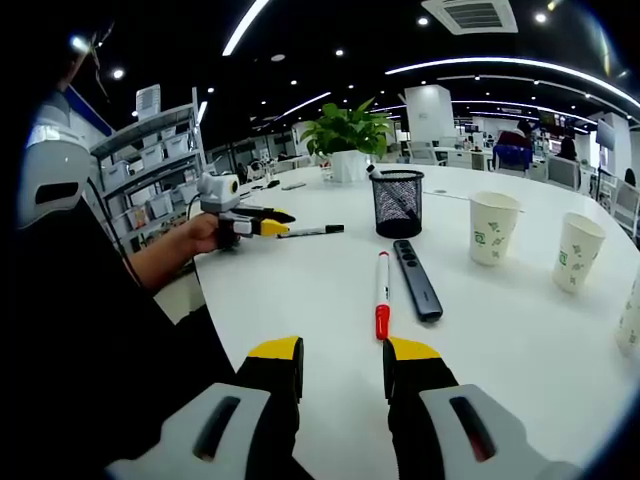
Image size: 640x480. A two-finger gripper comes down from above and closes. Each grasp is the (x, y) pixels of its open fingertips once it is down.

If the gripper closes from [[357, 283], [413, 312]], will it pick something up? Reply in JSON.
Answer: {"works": false, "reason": "blocked"}

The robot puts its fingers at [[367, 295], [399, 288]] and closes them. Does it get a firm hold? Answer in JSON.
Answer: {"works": true}

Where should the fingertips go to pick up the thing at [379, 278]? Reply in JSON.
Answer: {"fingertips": [[366, 292], [399, 291]]}

